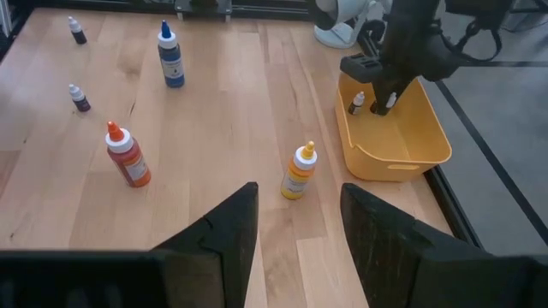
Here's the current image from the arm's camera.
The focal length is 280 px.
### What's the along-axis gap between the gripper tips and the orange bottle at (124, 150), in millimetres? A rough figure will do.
206 mm.

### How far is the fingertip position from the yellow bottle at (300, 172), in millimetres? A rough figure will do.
240 mm.

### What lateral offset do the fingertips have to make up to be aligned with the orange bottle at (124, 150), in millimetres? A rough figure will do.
Left by 185 mm.

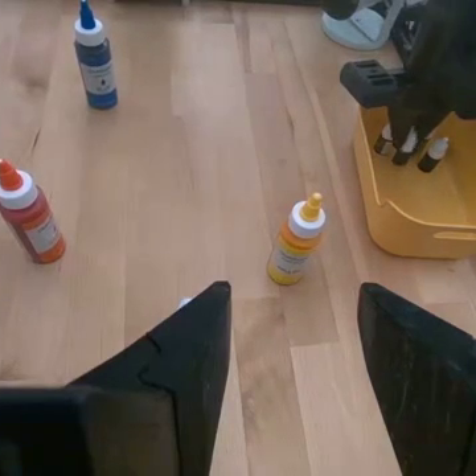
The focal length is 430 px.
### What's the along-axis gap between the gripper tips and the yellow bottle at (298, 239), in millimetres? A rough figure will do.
224 mm.

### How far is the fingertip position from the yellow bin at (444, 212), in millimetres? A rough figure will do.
423 mm.

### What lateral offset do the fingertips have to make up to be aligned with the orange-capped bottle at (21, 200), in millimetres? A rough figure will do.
Left by 182 mm.

